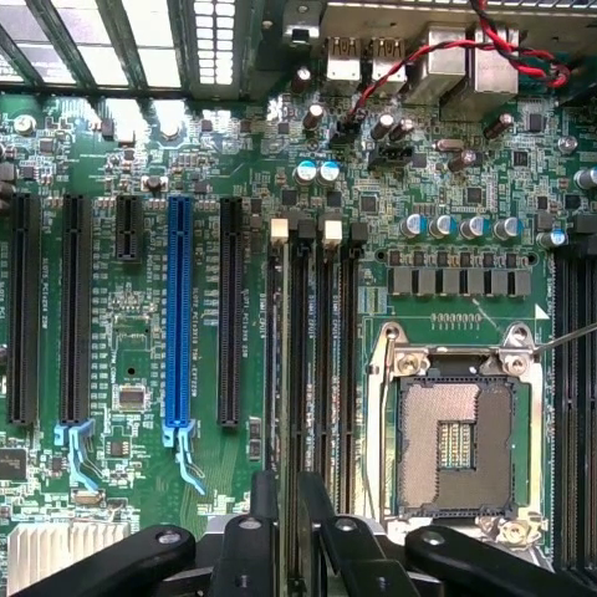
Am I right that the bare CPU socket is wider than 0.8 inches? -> Yes.
